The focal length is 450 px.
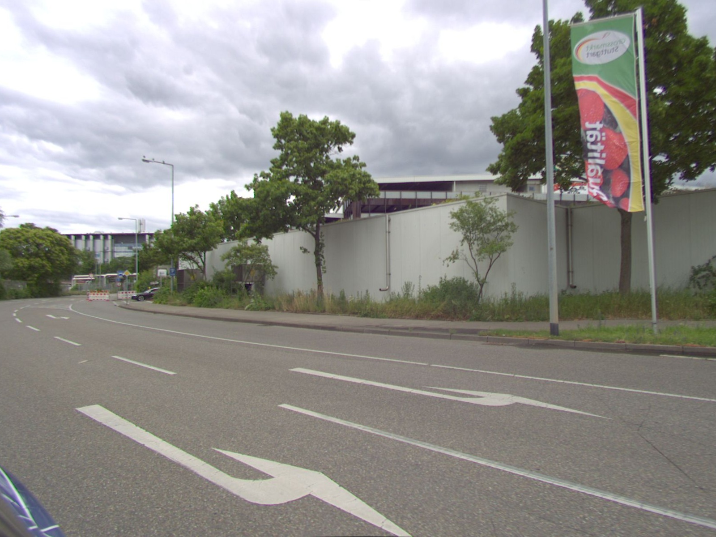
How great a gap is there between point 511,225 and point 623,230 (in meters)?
5.37

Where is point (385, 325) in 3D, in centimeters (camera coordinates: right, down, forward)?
(93, 184, 1482)

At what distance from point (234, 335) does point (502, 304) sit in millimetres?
8941

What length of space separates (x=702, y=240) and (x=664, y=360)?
11.0m

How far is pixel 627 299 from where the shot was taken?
567 inches

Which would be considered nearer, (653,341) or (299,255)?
(653,341)

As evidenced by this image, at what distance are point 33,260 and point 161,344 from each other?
78962mm

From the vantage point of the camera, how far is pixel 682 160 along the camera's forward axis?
14.8 meters

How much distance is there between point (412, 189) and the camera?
79.6m

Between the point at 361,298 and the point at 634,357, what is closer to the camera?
the point at 634,357

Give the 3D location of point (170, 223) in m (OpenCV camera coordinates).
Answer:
(-15.32, -3.52, 36.77)

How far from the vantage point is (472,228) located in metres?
17.4

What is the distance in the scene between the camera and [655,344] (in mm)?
9188

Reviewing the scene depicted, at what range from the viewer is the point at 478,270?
17267 millimetres

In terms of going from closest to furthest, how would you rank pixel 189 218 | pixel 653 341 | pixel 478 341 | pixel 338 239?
pixel 653 341, pixel 478 341, pixel 338 239, pixel 189 218

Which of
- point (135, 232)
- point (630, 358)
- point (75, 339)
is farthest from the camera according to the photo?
point (135, 232)

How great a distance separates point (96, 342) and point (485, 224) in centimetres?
1343

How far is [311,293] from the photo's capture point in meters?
21.6

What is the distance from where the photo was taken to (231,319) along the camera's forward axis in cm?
1970

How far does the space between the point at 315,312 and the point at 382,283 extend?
3.52 metres

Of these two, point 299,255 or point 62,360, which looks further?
point 299,255

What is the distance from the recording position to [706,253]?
15810mm

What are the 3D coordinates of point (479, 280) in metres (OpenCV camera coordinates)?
(4.52, 0.44, 16.56)
